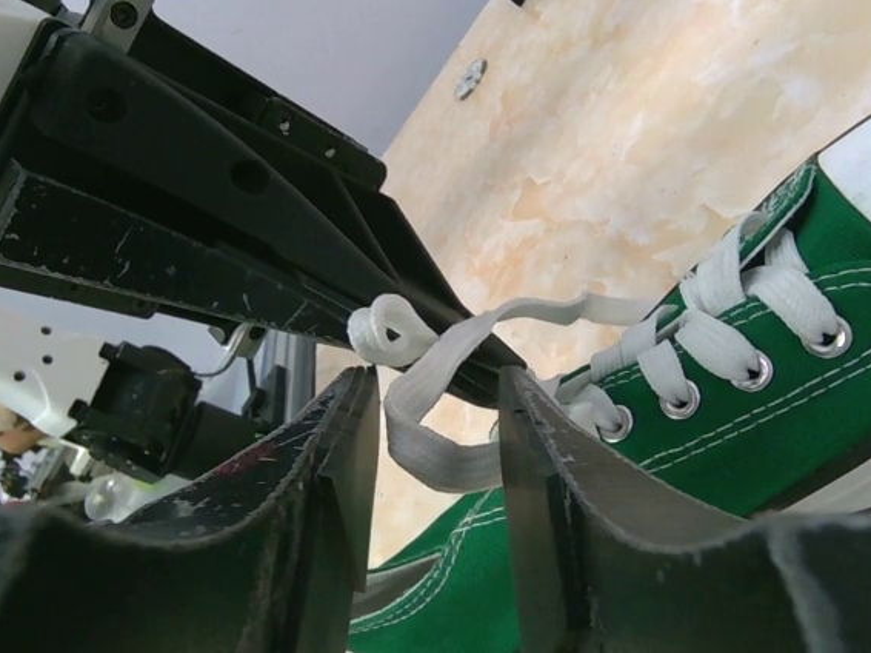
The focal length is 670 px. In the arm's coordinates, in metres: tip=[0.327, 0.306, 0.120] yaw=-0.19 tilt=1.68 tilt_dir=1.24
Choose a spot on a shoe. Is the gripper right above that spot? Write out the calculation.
Shoe: at (867, 353)
Going straight down, the gripper lands at: (722, 535)
Error right in the picture ≈ 0.067 m
Error up in the picture ≈ -0.004 m
Picture right, in the arm's axes = (cos(yaw), sin(yaw)) = (cos(-0.19), sin(-0.19)) = (0.982, -0.189)
Picture up, in the arm's axes = (-sin(yaw), cos(yaw)) = (0.189, 0.982)
Move = error right * picture right + error up * picture up = 0.067 * (0.982, -0.189) + (-0.004) * (0.189, 0.982) = (0.065, -0.017) m
New position = tip + move = (0.327, 0.306) + (0.065, -0.017) = (0.392, 0.289) m
Length of the move = sqrt(0.065^2 + (-0.017)^2) = 0.067 m
Lined up (within 0.02 m)? 0.067 >= 0.02, so no
